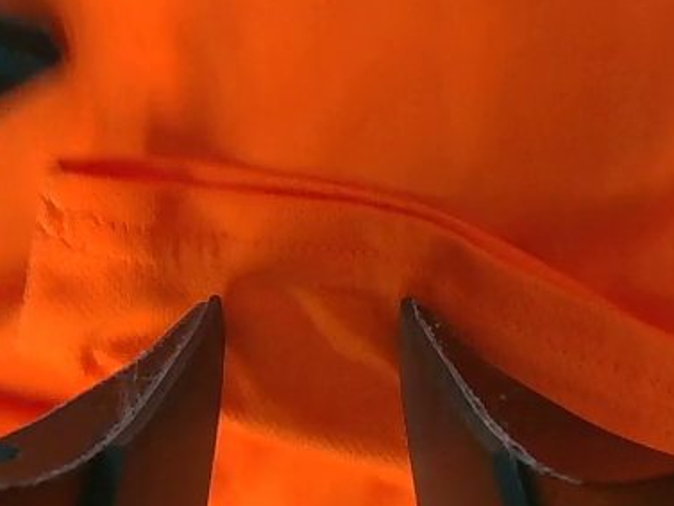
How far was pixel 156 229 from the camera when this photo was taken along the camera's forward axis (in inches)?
6.09

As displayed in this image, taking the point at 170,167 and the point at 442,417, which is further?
the point at 170,167

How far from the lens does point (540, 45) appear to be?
5.13 inches

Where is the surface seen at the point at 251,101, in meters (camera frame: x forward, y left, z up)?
(0.148, 0.018, 0.033)

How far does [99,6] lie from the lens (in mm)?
153

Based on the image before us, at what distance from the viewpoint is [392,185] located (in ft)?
0.480

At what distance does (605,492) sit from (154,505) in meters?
0.060

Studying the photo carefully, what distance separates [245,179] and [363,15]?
43 millimetres

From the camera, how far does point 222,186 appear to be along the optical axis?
15.2 centimetres

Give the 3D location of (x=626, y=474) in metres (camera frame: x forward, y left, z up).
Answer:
(0.066, -0.027, -0.021)

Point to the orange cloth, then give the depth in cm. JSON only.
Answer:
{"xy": [465, 25], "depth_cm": 13.3}

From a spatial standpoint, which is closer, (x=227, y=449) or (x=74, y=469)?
(x=74, y=469)

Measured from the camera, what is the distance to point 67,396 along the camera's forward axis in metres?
0.184

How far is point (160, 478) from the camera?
0.295 feet

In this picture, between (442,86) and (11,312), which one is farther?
(11,312)

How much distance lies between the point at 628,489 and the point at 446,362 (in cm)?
6.6

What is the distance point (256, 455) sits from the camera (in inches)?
6.49

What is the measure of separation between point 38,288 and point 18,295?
0.023 m
